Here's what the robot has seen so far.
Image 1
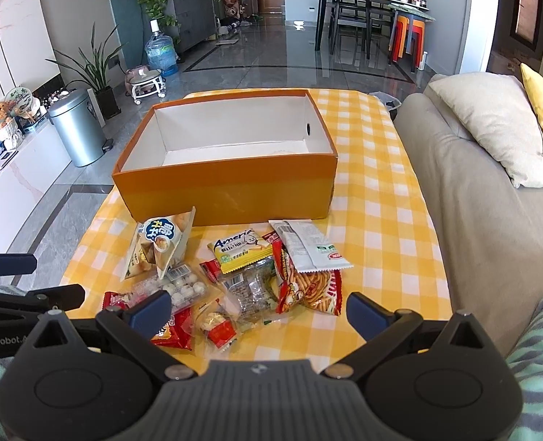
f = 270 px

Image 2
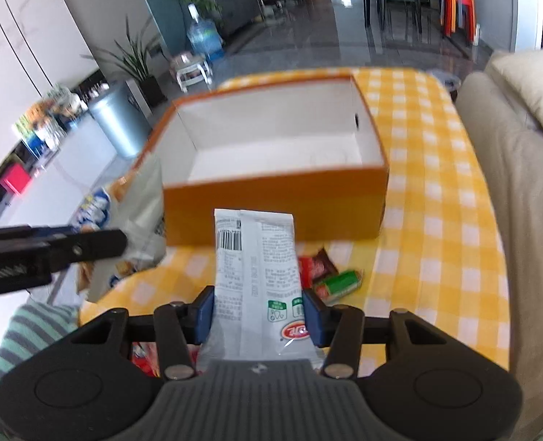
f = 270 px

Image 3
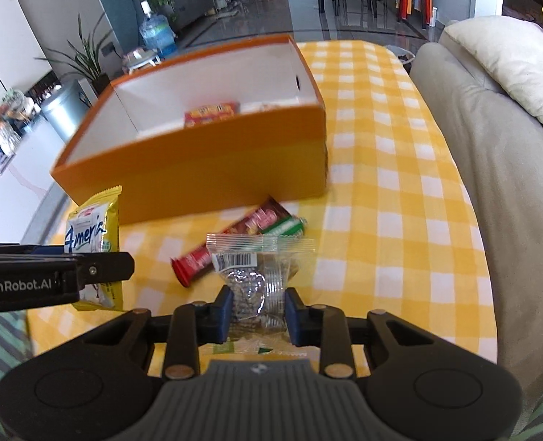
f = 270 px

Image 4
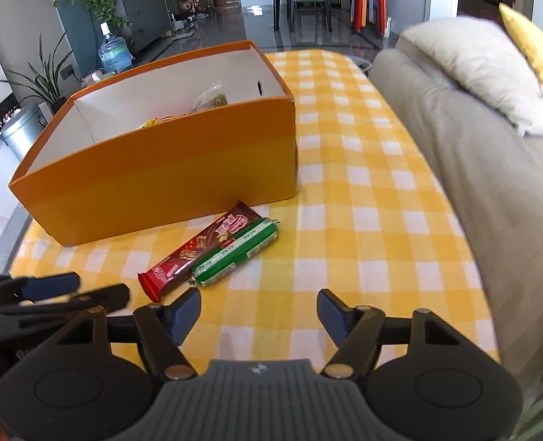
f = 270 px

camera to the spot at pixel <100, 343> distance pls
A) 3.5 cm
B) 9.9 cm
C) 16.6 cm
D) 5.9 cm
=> D)
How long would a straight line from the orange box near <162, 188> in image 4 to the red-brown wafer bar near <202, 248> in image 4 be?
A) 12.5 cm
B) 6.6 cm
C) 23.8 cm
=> B)
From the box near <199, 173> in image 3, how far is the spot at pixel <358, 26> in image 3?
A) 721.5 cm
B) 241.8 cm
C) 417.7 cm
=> B)
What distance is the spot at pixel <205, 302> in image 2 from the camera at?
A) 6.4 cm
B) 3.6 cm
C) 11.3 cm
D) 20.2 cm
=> C)
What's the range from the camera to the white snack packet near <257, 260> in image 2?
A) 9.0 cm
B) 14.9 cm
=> B)
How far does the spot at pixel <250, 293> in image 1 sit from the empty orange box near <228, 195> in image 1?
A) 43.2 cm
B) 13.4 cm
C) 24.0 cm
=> B)
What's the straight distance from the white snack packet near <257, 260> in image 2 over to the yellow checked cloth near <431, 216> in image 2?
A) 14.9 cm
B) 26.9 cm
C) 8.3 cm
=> B)
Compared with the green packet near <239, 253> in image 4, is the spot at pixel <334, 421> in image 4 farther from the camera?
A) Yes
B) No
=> B)
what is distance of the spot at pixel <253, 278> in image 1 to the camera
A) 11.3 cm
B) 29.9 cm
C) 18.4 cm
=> B)
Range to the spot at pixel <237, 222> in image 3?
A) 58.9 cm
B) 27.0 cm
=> B)
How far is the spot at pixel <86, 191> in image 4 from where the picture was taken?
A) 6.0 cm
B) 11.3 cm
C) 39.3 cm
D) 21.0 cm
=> D)
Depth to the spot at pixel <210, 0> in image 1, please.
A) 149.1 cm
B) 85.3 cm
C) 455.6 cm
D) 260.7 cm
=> D)
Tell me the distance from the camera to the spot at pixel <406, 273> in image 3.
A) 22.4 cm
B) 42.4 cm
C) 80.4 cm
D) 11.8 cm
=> A)
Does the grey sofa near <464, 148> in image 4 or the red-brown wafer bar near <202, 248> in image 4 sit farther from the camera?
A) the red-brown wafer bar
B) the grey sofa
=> B)
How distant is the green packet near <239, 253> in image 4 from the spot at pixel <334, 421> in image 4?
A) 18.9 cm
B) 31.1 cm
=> A)
